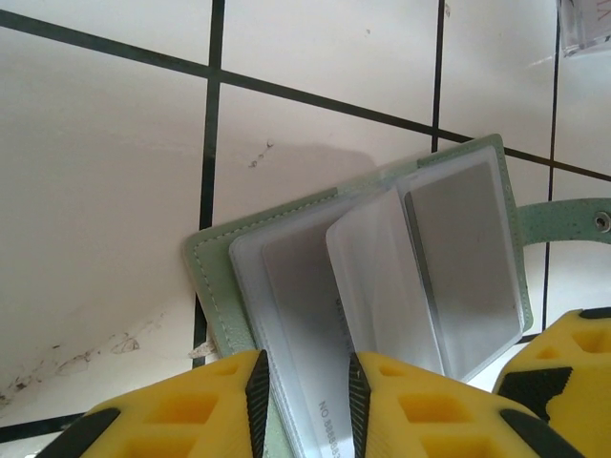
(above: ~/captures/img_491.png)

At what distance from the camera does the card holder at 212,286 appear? 11.7 cm
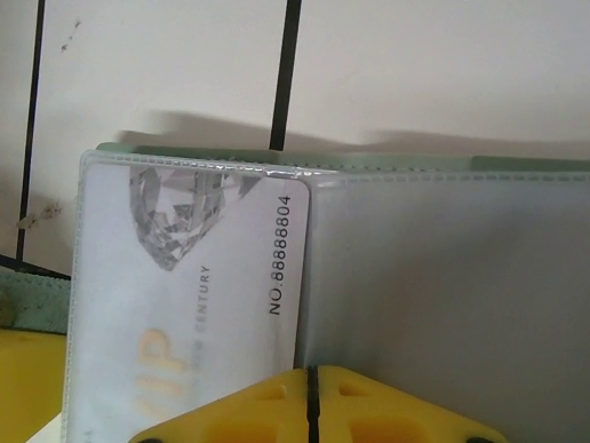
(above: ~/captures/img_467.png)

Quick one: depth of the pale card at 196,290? 9.8 cm
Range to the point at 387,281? 8.6 cm
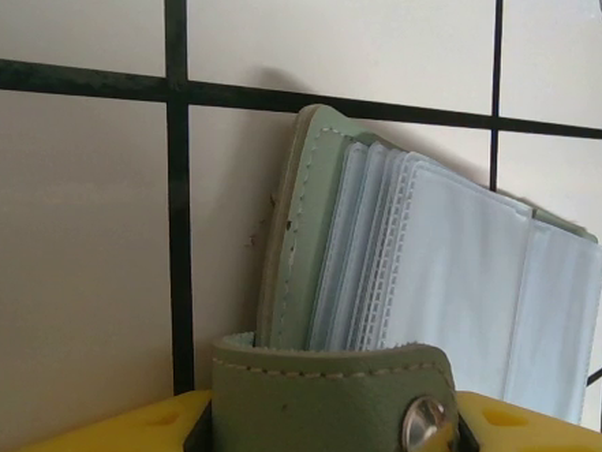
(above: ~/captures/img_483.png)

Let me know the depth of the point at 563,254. 18.4 cm
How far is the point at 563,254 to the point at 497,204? 5.5 cm
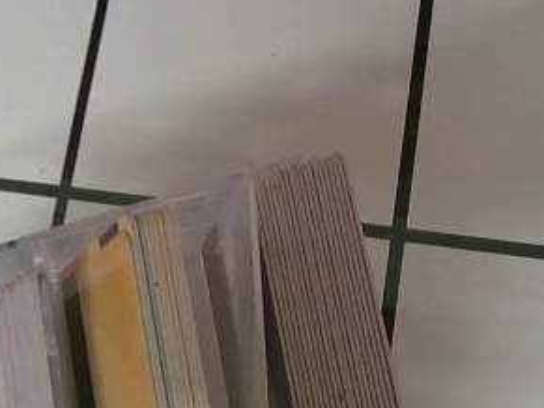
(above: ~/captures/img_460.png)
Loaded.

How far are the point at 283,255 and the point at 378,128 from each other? 11.0 cm
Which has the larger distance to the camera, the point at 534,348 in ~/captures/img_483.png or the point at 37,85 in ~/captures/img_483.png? The point at 534,348 in ~/captures/img_483.png
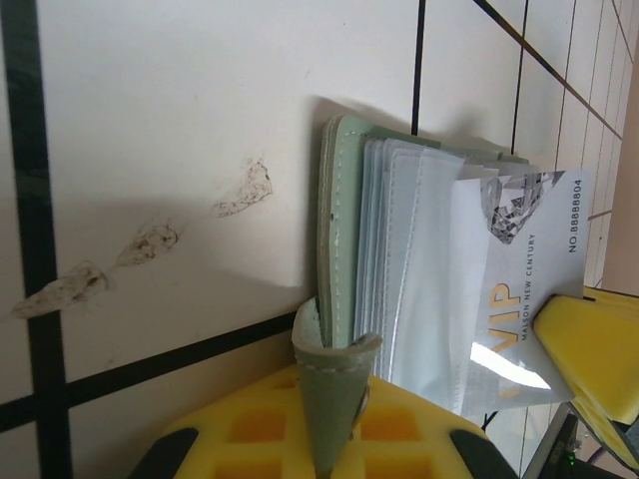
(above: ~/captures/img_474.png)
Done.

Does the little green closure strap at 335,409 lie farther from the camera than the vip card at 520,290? No
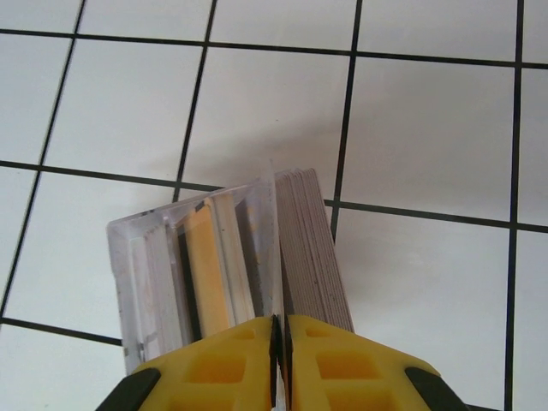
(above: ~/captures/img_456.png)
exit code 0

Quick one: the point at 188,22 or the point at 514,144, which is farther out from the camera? The point at 188,22
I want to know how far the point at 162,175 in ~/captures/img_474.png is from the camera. 6.4 cm
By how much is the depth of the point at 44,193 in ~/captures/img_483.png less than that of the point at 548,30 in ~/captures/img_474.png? 14.0 cm
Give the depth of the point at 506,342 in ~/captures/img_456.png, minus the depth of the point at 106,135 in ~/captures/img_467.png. 4.3 cm
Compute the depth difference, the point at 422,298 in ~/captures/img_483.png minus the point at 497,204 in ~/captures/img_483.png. -2.4 cm
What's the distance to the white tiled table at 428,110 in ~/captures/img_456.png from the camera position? 20.6 cm
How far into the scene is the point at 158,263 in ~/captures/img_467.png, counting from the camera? 10.1 cm
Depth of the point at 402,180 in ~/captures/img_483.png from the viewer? 11.5 cm
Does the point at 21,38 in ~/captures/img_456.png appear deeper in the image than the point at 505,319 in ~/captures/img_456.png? Yes
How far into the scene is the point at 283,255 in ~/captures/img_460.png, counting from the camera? 11.3 cm
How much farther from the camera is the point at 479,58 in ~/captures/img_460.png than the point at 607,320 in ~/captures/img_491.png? 10.4 cm
